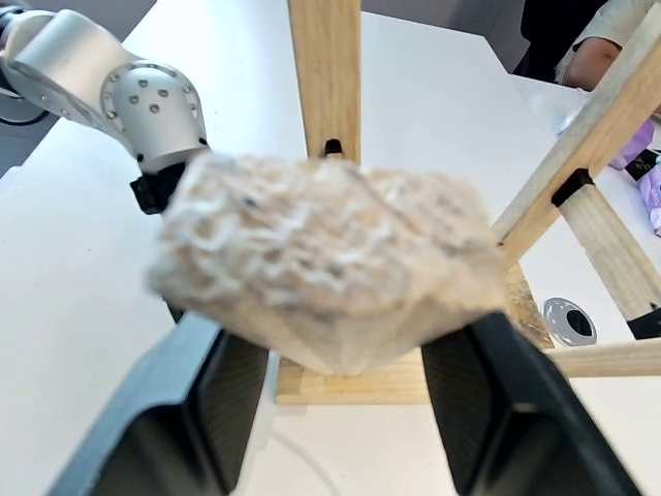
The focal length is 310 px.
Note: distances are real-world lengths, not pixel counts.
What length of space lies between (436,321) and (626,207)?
1.881 feet

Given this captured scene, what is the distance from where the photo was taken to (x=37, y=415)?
0.207 m

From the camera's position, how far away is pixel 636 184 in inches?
19.69

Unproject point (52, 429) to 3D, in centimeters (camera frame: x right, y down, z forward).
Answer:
(-18.7, 11.0, 20.5)

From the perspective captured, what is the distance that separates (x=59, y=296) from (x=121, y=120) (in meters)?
0.153

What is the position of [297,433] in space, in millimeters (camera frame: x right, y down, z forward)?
(-26, 122, 226)

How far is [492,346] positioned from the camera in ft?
0.203

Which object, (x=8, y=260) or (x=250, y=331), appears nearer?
(x=250, y=331)

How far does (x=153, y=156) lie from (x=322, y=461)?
23.7 centimetres

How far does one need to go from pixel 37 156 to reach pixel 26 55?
0.182 metres

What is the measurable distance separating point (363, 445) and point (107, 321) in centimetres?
21.9

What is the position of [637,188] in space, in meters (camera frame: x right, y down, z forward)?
(0.483, -0.120, 0.495)

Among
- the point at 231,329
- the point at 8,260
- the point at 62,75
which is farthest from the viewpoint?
the point at 8,260

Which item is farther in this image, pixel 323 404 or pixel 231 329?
pixel 323 404

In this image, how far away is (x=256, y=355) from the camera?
8.0 centimetres

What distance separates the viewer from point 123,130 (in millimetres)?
210

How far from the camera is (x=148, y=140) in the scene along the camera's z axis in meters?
0.207

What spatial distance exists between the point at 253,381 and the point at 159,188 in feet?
0.620

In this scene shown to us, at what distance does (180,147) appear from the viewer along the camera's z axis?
8.30 inches

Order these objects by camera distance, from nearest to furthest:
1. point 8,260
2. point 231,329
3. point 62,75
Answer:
point 231,329 < point 62,75 < point 8,260

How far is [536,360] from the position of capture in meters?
0.061

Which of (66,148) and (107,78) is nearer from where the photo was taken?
(107,78)

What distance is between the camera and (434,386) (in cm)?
8.5
